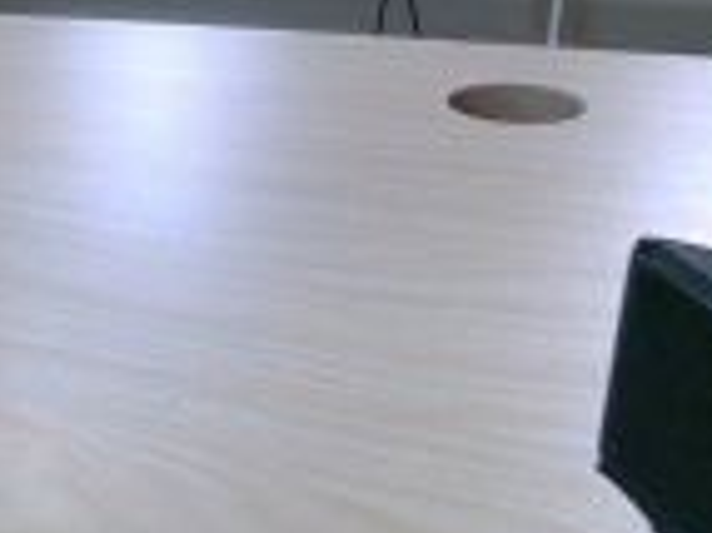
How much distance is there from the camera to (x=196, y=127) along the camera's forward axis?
404 millimetres

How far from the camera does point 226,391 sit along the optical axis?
246 millimetres

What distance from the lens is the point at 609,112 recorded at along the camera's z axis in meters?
0.43

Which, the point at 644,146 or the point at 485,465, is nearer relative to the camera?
the point at 485,465

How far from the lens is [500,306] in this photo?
0.29m

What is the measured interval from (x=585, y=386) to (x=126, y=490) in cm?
10.5

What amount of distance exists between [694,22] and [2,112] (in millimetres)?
1268

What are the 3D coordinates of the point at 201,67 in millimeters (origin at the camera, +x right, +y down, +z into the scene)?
(-69, -88, 476)

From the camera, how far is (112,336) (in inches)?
10.41

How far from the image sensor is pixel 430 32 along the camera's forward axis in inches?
63.01

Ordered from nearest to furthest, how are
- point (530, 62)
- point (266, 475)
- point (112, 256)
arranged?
point (266, 475), point (112, 256), point (530, 62)

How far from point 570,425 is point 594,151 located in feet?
0.54

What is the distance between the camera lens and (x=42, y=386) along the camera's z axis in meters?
0.24

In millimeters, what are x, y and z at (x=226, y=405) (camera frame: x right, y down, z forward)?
(-29, 31, 240)

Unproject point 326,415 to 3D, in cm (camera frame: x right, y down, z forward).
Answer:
(-0.8, 3.2, 24.1)

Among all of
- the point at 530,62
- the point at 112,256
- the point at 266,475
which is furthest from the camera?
the point at 530,62

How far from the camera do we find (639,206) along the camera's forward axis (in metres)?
0.35

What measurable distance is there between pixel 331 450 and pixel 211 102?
23.1cm

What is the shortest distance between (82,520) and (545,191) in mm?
202

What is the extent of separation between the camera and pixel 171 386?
9.71 inches

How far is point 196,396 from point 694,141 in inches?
8.94
